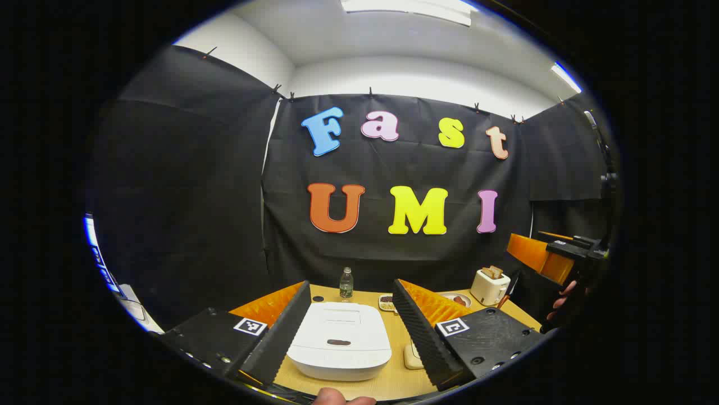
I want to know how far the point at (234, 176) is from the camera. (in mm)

734 millimeters

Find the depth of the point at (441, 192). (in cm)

95.5 centimeters

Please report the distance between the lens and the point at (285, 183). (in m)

0.976 meters

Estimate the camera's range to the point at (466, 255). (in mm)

907 millimeters

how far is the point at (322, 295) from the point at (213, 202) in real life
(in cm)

70.8 centimeters

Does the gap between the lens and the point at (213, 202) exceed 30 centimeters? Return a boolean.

True

